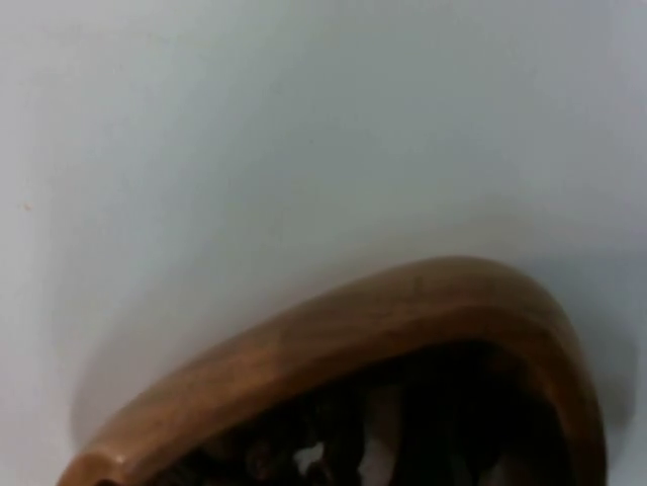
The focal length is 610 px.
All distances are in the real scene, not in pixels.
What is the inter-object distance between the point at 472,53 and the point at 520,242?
37 mm

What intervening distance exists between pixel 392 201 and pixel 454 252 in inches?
0.63

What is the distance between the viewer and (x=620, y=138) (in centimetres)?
11.7

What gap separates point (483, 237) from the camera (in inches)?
4.70

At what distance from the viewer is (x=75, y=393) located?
0.121 meters

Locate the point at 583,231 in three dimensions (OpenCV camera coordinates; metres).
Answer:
(0.051, -0.006, 0.121)

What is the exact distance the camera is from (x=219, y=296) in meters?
0.118

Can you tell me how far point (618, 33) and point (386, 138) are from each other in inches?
1.78

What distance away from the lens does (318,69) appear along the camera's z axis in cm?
10.9

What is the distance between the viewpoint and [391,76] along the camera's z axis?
11.1 cm

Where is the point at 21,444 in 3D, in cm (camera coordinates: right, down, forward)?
(-5.9, 3.6, 12.3)

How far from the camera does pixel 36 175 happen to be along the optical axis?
110mm

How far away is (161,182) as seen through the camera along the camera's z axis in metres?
0.112

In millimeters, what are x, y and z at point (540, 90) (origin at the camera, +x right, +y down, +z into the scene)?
(40, -31, 113)

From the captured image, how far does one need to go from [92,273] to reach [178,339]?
0.020 meters

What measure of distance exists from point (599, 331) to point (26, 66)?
11.8 cm

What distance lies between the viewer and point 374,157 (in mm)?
114
